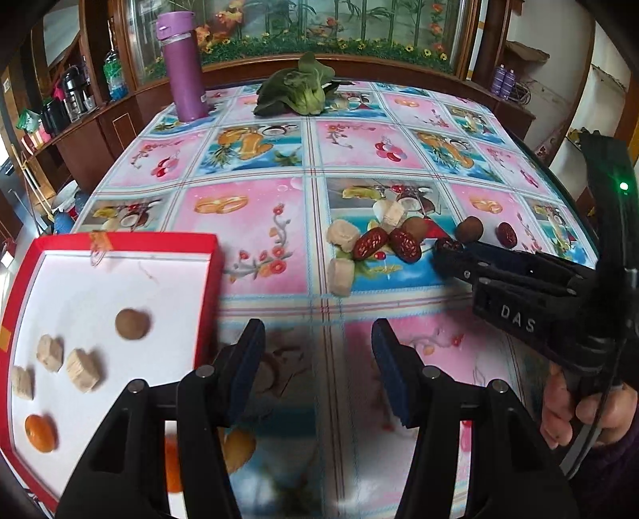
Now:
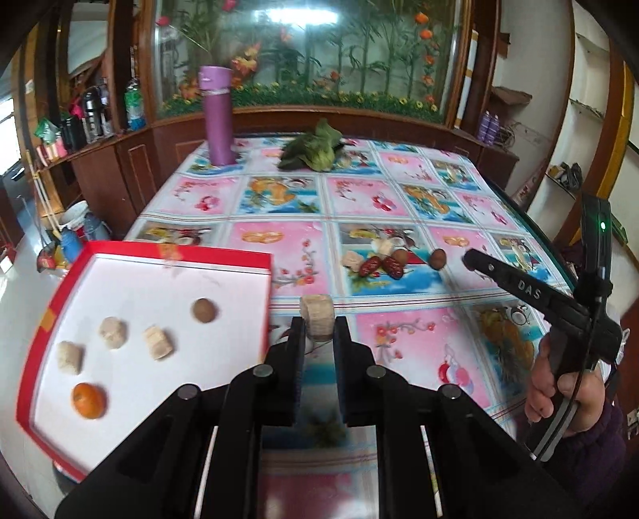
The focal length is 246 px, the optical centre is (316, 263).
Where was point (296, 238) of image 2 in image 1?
[266, 202]
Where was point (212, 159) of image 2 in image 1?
[179, 115]
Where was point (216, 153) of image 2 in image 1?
[183, 107]
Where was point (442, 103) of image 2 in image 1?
[453, 53]
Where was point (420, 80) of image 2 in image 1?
[428, 27]
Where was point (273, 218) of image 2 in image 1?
[238, 177]
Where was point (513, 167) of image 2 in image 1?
[529, 126]
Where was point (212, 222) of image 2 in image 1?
[164, 191]
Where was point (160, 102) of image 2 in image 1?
[142, 68]
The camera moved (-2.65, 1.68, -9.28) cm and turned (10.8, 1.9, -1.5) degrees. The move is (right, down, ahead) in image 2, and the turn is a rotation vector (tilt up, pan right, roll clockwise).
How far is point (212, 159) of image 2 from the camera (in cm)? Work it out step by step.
Match in image 1: (179, 115)
Lens distortion: too large to triangulate
Depth: about 45.9 cm
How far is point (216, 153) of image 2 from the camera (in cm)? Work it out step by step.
Match in image 1: (183, 107)
Lens distortion: too large to triangulate
Depth: about 44.8 cm
